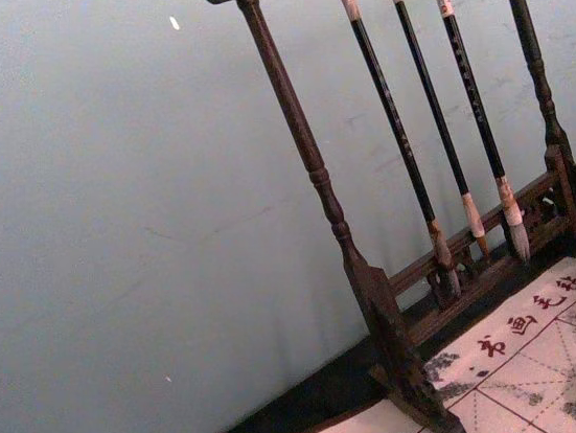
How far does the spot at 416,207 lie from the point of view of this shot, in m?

0.435 m.

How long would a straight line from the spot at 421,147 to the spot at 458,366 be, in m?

0.237 m.

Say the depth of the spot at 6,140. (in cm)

31.3 cm.

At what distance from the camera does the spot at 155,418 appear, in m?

0.384 m.

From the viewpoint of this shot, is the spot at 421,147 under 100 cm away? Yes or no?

Yes.

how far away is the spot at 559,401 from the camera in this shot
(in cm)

21.2 cm.

